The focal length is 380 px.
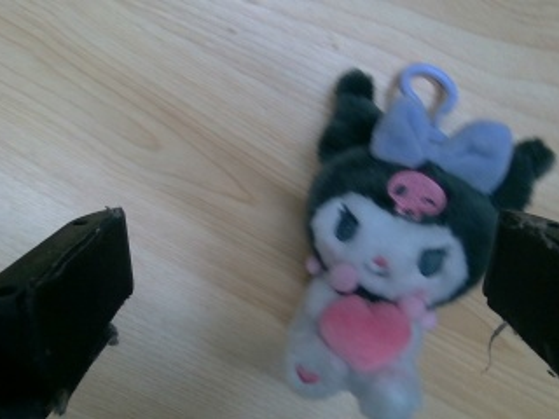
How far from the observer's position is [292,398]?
0.589ft

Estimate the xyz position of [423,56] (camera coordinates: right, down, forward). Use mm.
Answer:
(67, -71, 177)

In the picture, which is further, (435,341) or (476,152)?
(435,341)

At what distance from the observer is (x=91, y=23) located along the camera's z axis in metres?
0.165

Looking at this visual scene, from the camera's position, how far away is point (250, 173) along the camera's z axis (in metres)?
0.173

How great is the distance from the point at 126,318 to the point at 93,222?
0.348ft

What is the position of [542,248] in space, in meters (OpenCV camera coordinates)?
(0.050, 0.008, 0.073)

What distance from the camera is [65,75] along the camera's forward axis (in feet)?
0.541

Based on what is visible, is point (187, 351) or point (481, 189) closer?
point (481, 189)

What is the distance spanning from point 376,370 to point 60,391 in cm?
9.8

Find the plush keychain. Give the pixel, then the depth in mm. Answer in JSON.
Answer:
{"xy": [393, 254], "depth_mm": 131}

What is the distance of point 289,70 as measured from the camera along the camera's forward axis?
0.172 m

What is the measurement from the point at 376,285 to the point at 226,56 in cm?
11.7

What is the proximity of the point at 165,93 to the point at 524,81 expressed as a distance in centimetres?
16.9

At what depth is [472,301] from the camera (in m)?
0.187

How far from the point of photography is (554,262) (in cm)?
7.0

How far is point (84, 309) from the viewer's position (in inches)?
2.89

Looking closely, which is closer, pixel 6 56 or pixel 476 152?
pixel 476 152
